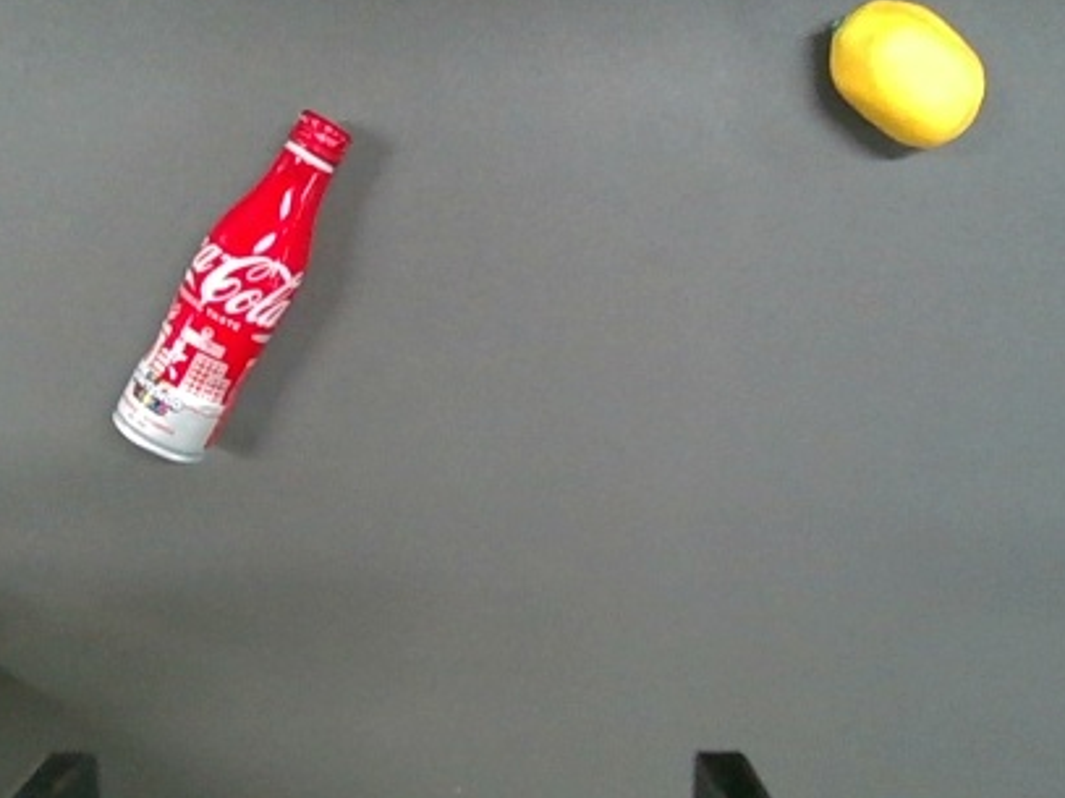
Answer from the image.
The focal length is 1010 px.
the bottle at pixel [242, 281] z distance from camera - 0.481 metres
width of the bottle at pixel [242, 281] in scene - 0.049 metres
